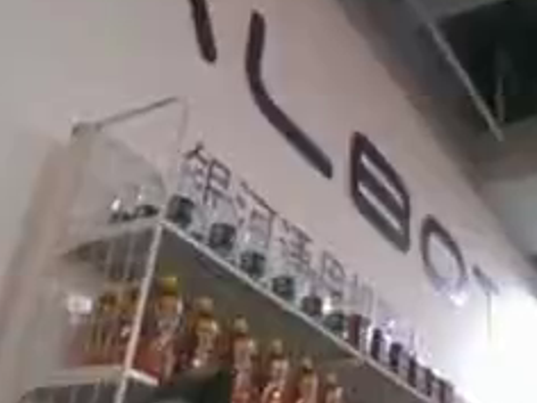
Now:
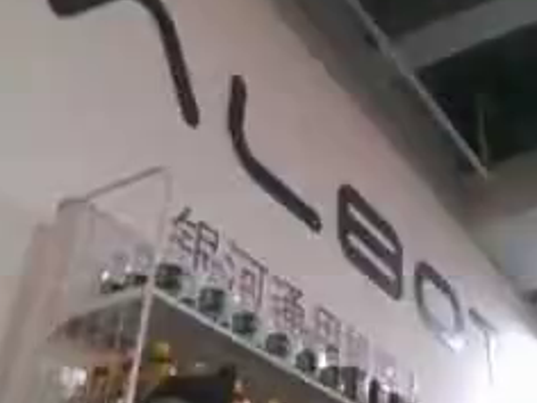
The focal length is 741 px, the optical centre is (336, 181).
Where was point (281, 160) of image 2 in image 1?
[296, 103]
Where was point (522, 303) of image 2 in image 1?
[525, 265]
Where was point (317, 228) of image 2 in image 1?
[328, 174]
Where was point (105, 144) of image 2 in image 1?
[121, 72]
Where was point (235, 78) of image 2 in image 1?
[255, 15]
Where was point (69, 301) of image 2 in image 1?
[78, 228]
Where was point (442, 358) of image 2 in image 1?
[443, 312]
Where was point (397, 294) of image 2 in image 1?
[403, 246]
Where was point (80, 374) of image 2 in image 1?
[86, 302]
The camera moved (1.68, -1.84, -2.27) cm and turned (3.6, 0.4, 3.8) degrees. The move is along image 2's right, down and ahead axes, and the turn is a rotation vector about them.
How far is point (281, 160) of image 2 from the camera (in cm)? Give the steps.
Match in image 1: (296, 103)
Lens distortion: small
With the camera's turn undone = (296, 103) rotated by (-3.6, -0.4, -3.8) degrees = (287, 153)
Disparity in y = 153 − 160 = -7 px, too small to triangulate
Estimated depth ≈ 190.6 cm
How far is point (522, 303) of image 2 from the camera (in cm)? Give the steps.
Match in image 1: (525, 265)
Lens distortion: small
With the camera's turn undone = (525, 265) rotated by (-3.6, -0.4, -3.8) degrees = (528, 300)
Disparity in x = 528 − 522 = 6 px, too small to triangulate
Estimated depth ≈ 325.2 cm
